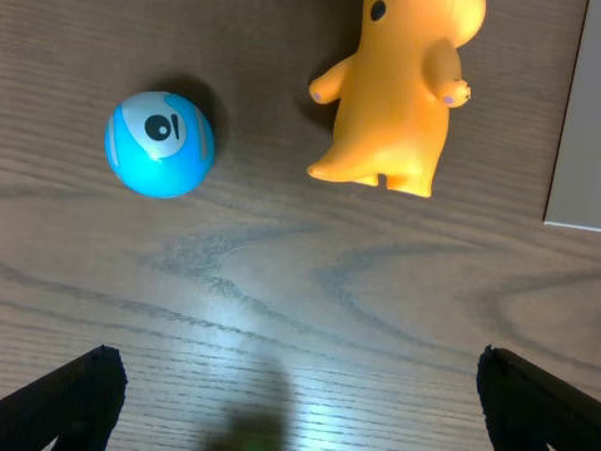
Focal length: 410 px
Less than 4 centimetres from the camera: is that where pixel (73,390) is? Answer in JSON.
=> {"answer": false}
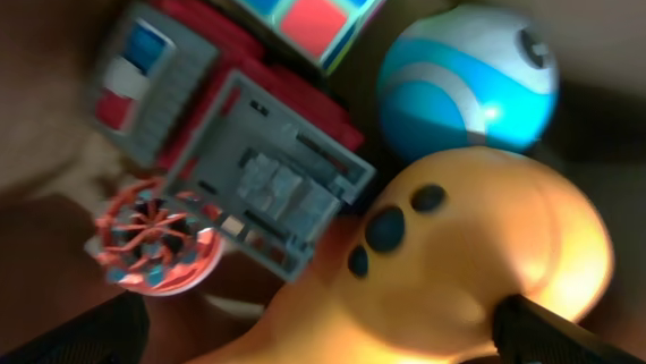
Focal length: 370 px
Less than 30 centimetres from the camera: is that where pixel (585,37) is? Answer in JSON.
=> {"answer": true}
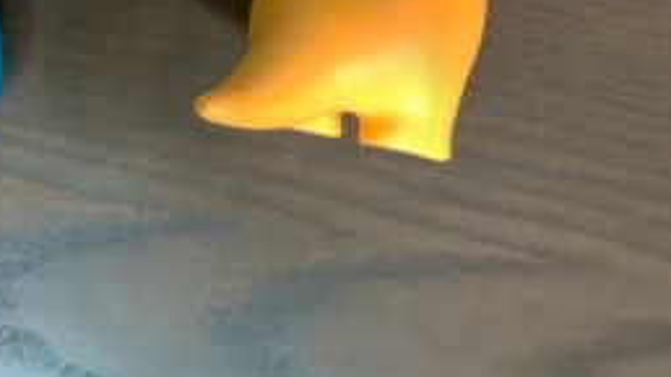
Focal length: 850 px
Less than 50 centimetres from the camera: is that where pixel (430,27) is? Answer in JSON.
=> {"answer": true}
